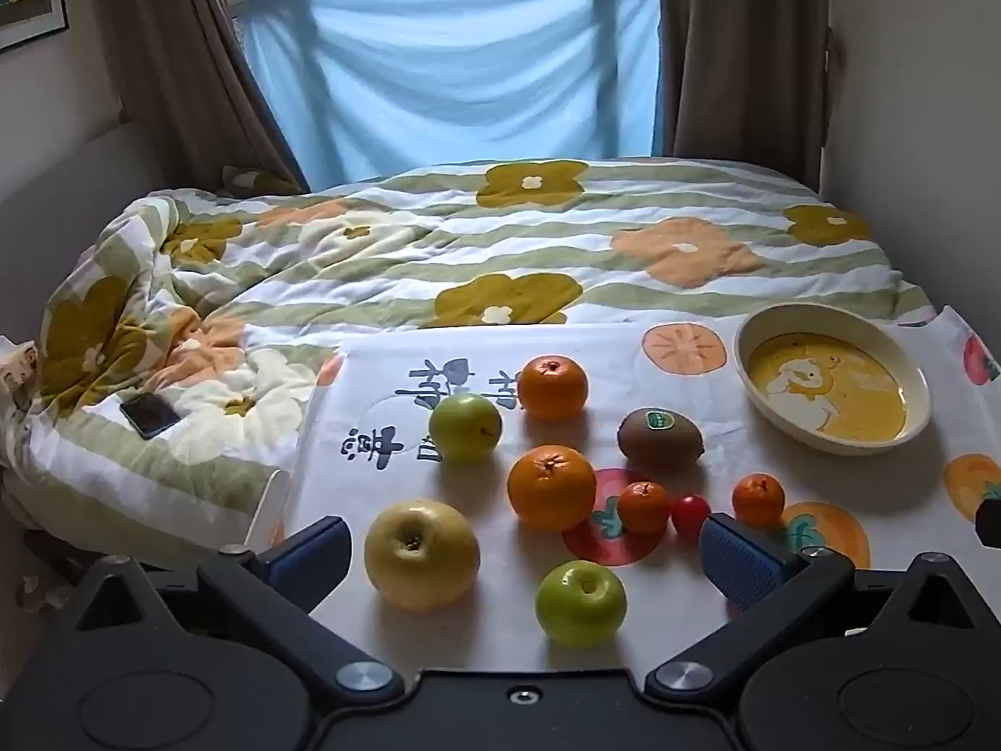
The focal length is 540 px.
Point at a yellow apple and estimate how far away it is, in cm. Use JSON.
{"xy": [421, 553], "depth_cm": 30.0}
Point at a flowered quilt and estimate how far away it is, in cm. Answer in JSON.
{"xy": [460, 242], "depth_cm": 110.4}
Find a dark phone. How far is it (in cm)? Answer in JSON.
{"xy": [150, 414], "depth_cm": 76.5}
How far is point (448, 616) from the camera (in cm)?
32.4
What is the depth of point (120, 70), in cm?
111.2
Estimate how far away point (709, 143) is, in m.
1.444
